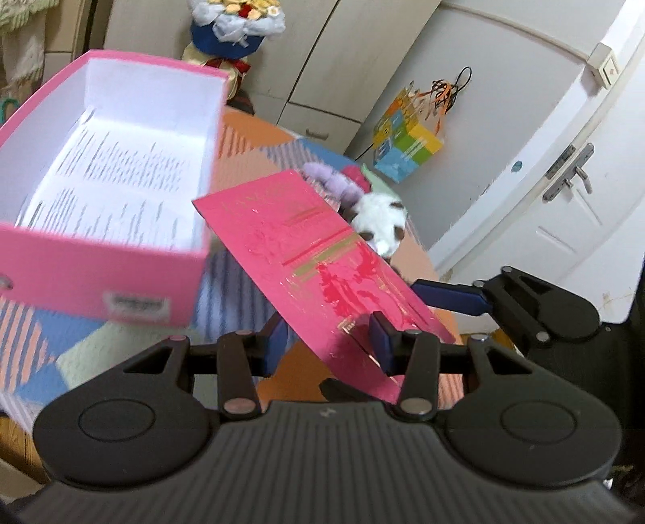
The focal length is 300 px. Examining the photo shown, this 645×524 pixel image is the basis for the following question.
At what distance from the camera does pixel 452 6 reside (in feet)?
2.552

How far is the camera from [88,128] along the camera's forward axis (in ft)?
0.940

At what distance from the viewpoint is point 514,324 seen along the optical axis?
146 mm

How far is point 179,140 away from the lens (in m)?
0.355

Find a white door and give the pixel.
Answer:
(584, 193)

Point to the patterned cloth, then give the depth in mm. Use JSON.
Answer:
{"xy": [250, 133], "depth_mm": 469}

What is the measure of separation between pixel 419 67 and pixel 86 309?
116.7cm

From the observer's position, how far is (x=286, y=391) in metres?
0.234

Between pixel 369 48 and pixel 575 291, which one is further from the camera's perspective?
pixel 575 291

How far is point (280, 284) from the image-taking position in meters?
0.158

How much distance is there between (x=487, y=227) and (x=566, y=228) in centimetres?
40.0

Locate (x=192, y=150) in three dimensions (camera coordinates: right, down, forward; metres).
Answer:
(-0.175, -0.129, 0.355)

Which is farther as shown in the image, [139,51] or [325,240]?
[139,51]

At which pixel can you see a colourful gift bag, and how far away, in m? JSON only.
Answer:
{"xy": [407, 141], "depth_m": 0.777}

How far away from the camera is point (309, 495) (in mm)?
36

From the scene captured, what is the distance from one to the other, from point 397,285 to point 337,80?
3.374ft

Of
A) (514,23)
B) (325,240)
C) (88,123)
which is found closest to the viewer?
(325,240)

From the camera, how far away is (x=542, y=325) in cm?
13.2

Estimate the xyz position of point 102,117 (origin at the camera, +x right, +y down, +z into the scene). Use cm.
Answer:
(-31.3, -18.4, 30.5)

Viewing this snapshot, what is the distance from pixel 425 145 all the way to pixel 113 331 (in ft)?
2.675

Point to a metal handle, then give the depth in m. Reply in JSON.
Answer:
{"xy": [572, 169], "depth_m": 0.586}
